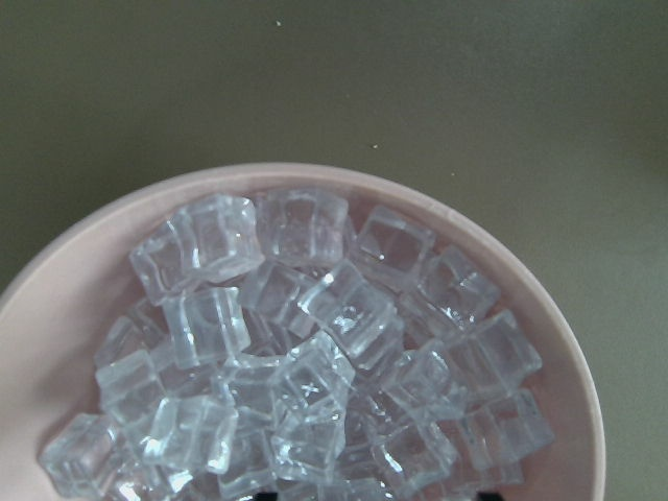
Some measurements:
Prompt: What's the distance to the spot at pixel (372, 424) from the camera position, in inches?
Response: 7 inches

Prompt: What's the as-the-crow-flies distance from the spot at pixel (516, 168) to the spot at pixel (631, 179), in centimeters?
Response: 6 centimeters

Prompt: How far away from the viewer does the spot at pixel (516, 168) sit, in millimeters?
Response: 232 millimeters

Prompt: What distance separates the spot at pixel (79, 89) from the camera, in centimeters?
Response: 22 centimeters

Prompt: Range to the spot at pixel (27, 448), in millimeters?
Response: 172 millimeters

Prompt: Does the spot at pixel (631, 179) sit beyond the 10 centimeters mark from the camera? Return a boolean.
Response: true

